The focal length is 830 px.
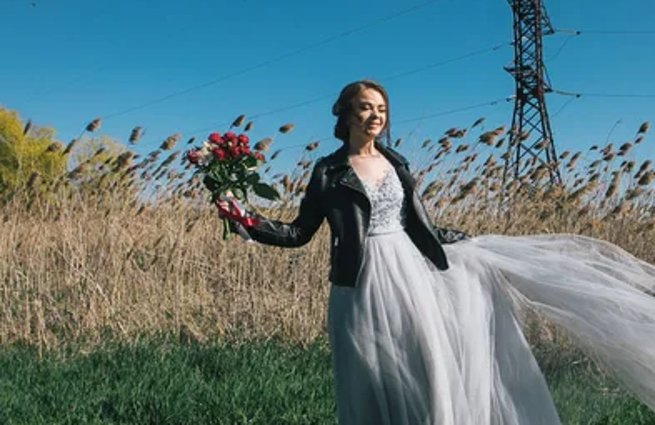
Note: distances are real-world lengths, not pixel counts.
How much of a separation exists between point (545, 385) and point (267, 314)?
4.13 metres

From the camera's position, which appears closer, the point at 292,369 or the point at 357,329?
the point at 357,329

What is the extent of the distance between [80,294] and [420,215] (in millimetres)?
4661

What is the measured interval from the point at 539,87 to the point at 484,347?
21.0m

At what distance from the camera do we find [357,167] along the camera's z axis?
397cm

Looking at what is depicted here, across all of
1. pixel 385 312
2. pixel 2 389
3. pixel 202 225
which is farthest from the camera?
pixel 202 225

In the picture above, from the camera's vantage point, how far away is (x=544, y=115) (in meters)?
23.7

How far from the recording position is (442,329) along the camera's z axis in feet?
12.2

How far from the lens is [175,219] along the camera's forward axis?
351 inches

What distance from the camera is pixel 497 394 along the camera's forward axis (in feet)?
12.2

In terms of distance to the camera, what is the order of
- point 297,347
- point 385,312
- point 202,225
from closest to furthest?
point 385,312
point 297,347
point 202,225

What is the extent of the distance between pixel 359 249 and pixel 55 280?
501 cm

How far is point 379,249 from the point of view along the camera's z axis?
3816 millimetres

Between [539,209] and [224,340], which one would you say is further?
[539,209]

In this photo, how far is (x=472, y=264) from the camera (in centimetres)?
399

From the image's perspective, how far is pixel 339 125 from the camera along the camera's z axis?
4.11 m

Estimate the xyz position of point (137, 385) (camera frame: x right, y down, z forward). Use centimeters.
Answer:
(-132, 121, 589)

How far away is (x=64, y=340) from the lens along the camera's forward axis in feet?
23.8

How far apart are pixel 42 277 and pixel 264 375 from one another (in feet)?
9.86

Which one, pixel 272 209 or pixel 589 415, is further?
pixel 272 209

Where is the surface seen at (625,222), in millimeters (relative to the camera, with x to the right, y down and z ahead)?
(3231, 106, 8779)

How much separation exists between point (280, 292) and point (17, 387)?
2.46 metres

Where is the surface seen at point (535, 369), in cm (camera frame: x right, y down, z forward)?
(95, 72, 372)
